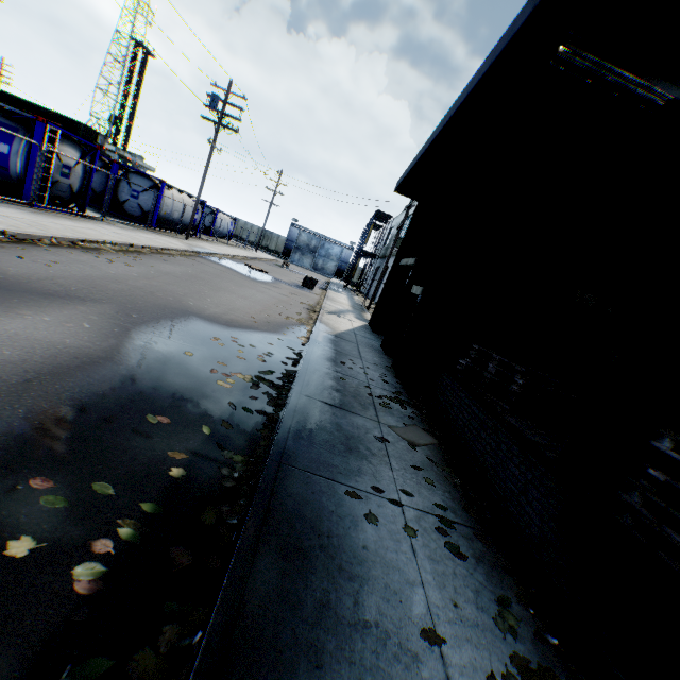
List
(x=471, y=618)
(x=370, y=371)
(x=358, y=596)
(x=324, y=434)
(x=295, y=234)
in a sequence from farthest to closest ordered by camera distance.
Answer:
1. (x=295, y=234)
2. (x=370, y=371)
3. (x=324, y=434)
4. (x=471, y=618)
5. (x=358, y=596)

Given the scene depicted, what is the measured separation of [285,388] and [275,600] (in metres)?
3.80

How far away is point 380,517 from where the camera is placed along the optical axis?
128 inches

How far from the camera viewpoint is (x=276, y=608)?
6.83 ft

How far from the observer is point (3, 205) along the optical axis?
10617 millimetres

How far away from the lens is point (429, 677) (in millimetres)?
2035

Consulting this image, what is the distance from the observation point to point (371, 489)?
11.9 ft

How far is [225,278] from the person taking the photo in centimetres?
1470

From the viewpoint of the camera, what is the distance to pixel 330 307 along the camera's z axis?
17.4 m

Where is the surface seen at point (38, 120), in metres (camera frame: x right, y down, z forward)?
(-10.35, -7.54, 11.69)

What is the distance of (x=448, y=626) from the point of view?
7.91 ft

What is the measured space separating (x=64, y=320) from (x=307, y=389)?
3837mm

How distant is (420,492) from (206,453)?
95.3 inches

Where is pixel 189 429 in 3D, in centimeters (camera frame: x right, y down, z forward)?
(-167, 99, 377)

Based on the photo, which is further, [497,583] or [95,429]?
[95,429]

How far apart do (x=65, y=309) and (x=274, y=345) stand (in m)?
3.89

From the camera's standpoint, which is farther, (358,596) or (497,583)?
(497,583)

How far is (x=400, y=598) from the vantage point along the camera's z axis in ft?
8.13

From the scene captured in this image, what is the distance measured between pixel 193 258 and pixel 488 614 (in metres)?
17.7

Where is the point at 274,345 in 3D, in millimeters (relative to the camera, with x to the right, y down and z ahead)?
(-1539, 138, 8008)

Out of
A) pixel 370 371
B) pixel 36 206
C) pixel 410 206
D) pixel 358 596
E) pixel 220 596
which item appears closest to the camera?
pixel 220 596

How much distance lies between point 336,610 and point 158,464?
1.96 metres

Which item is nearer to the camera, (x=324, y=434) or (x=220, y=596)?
(x=220, y=596)
